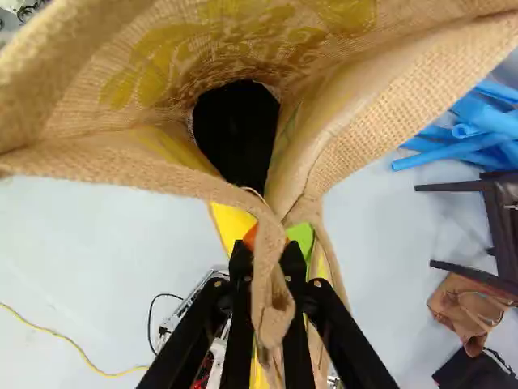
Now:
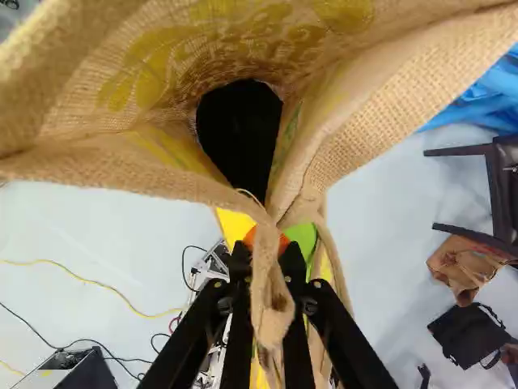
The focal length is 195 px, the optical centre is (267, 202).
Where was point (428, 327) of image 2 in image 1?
[433, 376]
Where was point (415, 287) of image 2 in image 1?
[417, 332]
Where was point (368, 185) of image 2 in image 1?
[362, 220]
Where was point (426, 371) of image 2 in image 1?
out of view
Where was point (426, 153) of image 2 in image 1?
[417, 188]
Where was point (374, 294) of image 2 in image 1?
[374, 342]
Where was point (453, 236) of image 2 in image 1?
[452, 274]
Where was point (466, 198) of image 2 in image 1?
[461, 235]
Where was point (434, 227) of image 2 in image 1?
[431, 264]
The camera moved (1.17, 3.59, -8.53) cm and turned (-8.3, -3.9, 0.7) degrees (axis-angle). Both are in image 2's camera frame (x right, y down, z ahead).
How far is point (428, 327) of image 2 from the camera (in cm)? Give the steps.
Match in image 1: (433, 376)
Lens distortion: too large to triangulate
Depth ≈ 123.5 cm
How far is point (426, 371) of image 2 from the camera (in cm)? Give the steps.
Match in image 1: out of view, so can't triangulate
Depth ≈ 128.4 cm
